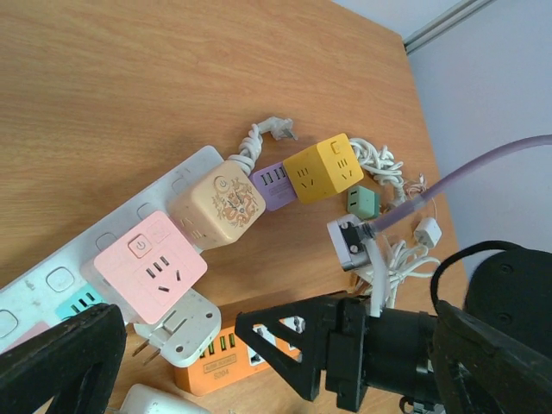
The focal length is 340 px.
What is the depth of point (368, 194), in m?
0.504
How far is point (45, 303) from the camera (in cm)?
23.7
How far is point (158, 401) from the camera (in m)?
0.245
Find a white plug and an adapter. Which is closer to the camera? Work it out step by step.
White plug: at (428, 233), depth ≈ 58.2 cm
Adapter: at (144, 272), depth ≈ 22.6 cm
Depths: 22.6 < 58.2
Answer: adapter
